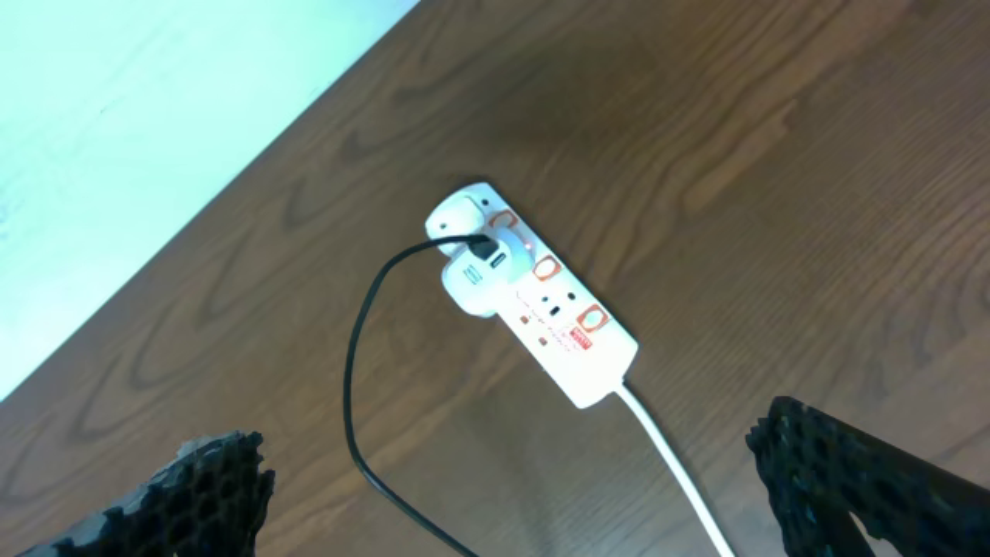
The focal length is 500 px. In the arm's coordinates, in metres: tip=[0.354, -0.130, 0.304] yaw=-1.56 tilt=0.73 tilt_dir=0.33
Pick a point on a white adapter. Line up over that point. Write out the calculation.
White adapter: pixel (511, 279)
Spot straight below the gripper: (604, 422)
Error right in the picture ≈ -0.060 m
Error up in the picture ≈ 0.104 m
Picture right, in the arm's axes = (cos(yaw), sin(yaw)) = (cos(-1.56), sin(-1.56)) = (0.011, -1.000)
Picture up, in the arm's axes = (-sin(yaw), cos(yaw)) = (1.000, 0.011)
Move = error right * picture right + error up * picture up = -0.060 * (0.011, -1.000) + 0.104 * (1.000, 0.011) = (0.103, 0.061) m
Goal = tip + move = (0.354, -0.130) + (0.103, 0.061) = (0.457, -0.069) m
Distance to move = sqrt(0.103^2 + 0.061^2) = 0.120 m
Lined up already (within 0.02 m)? 0.120 >= 0.02, so no
